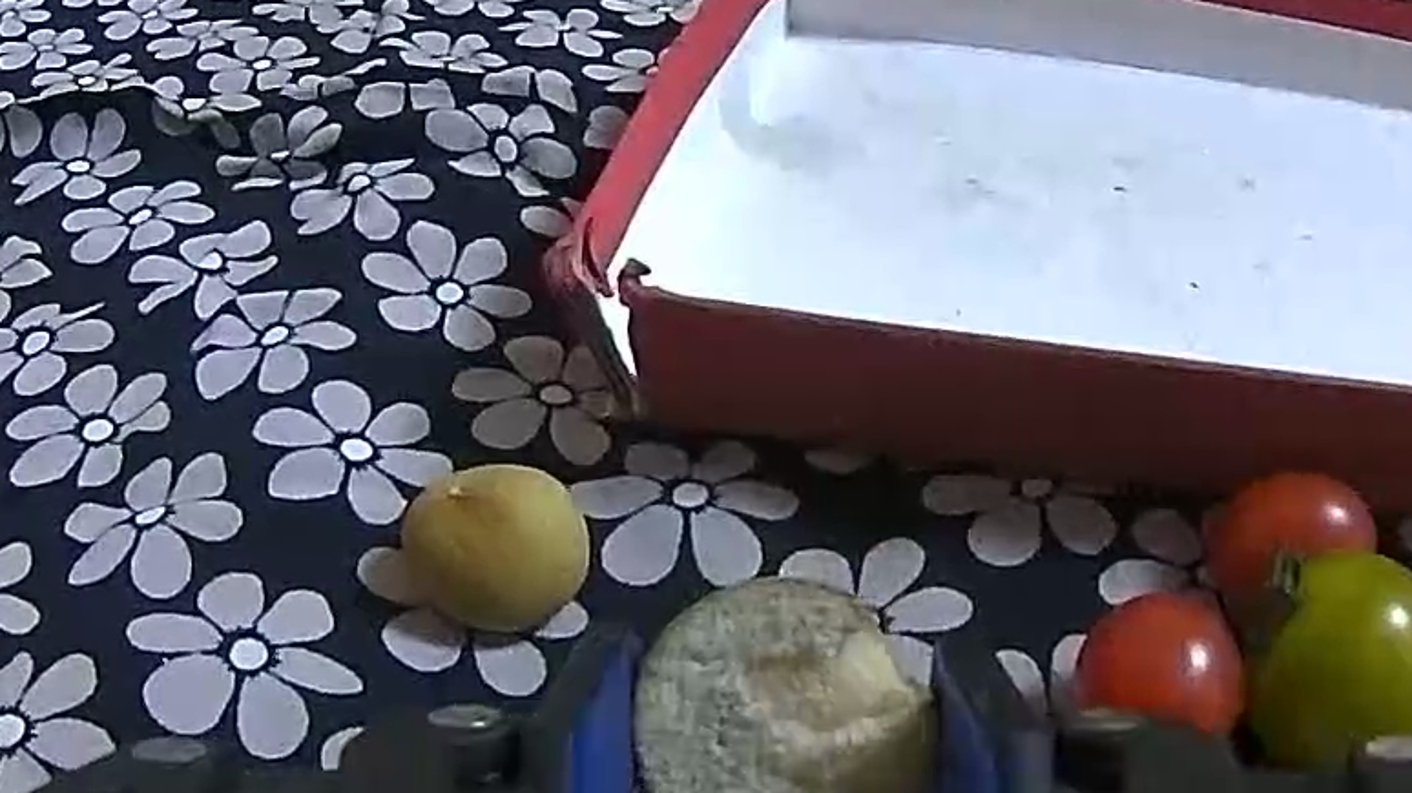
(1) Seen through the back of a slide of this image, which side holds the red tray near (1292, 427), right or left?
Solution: left
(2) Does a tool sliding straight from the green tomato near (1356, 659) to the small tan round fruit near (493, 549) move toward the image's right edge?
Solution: no
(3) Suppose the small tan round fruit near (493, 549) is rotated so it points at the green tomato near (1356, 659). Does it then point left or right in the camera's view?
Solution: right
